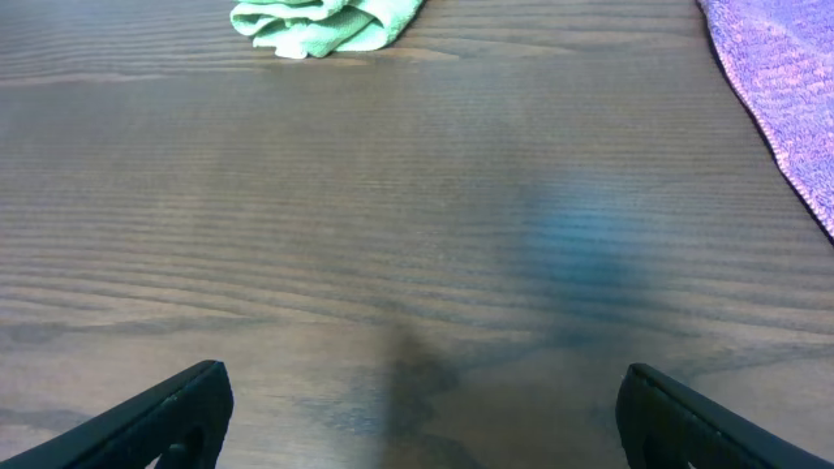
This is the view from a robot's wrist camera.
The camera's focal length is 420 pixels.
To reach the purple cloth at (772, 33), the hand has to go right.
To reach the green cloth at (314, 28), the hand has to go left.
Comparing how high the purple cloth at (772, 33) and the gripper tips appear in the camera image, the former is higher.
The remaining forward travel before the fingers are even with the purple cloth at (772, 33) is 20.4cm.
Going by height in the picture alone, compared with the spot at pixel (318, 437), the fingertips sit higher.
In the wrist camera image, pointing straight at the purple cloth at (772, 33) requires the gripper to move up.
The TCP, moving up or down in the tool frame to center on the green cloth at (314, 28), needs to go 7.3cm up.
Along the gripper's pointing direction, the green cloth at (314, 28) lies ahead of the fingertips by 24.5cm.
